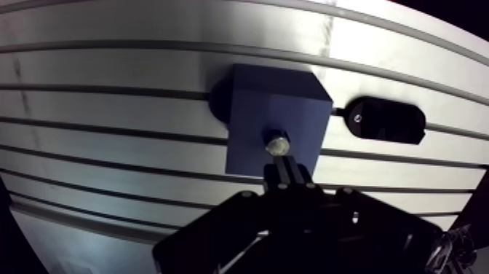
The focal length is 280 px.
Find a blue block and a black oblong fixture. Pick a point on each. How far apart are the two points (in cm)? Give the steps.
Blue block: pixel (281, 101), depth ≈ 19.6 cm
Black oblong fixture: pixel (380, 119), depth ≈ 25.5 cm
Offset across the image ≈ 11.6 cm
Depth offset = 25.5 − 19.6 = 5.9 cm
Straight-line distance = √(offset across the image² + depth offset²) = √(11.6² + 5.9²) = 13.0 cm
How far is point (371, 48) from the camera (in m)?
0.235
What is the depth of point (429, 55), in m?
0.231
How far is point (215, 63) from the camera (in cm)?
25.4
